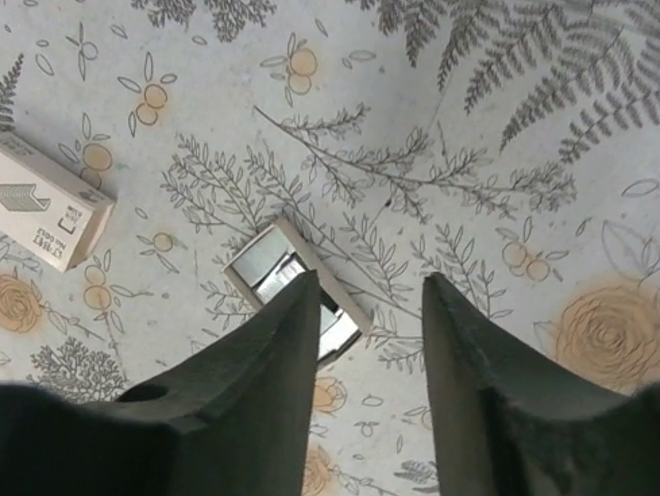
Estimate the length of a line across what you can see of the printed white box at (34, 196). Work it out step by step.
True span ≈ 3.4 cm
Edges: (9, 235), (57, 163)
Span in pixels = √((57 − 9)² + (235 − 163)²) = 87 px
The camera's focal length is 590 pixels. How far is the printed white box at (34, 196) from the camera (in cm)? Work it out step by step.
Depth = focal length × true span ÷ span in pixels = 590 × 3.4 ÷ 87 = 23.1 cm
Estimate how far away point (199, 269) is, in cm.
24.0
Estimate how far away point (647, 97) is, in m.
0.199
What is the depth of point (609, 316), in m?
0.218
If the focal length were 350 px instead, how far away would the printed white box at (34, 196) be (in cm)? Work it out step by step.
Depth = focal length × true span ÷ span in pixels = 350 × 3.4 ÷ 87 = 13.7 cm
